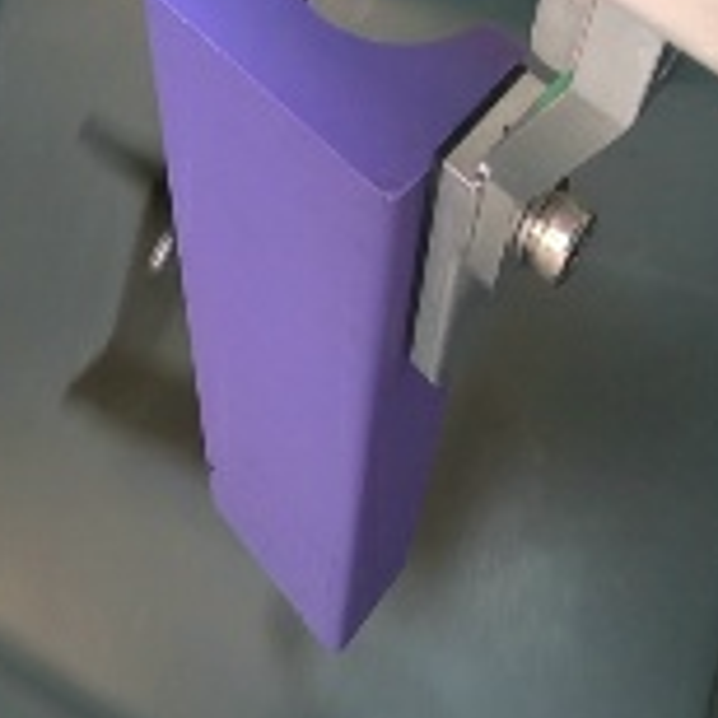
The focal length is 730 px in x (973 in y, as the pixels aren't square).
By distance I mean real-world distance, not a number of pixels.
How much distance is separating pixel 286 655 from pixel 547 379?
16.4 cm

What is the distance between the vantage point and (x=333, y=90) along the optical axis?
0.364 feet

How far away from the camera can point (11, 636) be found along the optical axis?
0.408 m

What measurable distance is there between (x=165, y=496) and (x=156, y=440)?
4.4 centimetres

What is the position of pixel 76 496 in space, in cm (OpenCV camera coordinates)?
(-16.3, 6.0, 40.8)

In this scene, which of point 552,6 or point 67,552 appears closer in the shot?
point 552,6

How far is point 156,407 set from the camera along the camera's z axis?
1.228 ft

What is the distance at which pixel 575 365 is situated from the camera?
35.2 centimetres

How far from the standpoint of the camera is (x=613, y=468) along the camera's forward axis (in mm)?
342

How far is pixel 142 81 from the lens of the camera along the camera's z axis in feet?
1.426

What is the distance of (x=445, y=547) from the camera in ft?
1.167

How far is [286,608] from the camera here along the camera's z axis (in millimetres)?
363

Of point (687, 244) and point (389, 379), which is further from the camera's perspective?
point (687, 244)

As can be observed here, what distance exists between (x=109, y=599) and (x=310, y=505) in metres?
0.252

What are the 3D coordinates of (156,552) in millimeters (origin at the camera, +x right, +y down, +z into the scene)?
(-112, 80, 392)

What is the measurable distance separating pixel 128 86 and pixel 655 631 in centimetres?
36.2

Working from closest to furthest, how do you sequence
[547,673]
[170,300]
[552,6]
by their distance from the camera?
[552,6] → [547,673] → [170,300]

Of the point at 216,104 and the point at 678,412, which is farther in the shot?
the point at 678,412

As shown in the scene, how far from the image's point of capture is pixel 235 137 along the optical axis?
0.406 ft

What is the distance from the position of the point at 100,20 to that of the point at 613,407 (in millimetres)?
349

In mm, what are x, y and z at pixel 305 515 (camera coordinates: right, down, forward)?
(-15, 31, 195)

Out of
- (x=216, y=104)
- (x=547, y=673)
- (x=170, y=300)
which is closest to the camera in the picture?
(x=216, y=104)

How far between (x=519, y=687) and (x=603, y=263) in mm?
153
